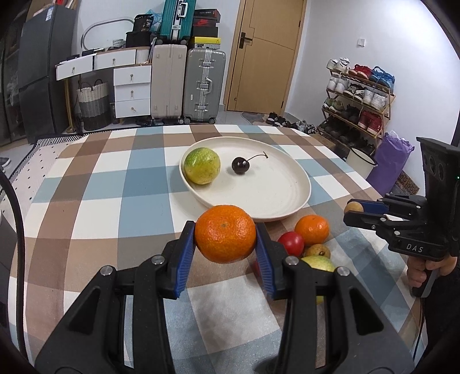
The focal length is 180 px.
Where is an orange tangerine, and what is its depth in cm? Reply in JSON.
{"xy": [226, 242], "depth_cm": 9.9}
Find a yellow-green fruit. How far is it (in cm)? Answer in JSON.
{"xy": [202, 165], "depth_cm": 21.3}
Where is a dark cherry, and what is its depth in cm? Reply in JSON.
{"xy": [241, 165], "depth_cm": 26.8}
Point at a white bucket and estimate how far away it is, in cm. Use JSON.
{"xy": [361, 161], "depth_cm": 96.6}
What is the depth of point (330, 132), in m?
1.431
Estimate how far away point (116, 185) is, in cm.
22.1
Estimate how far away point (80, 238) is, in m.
0.144
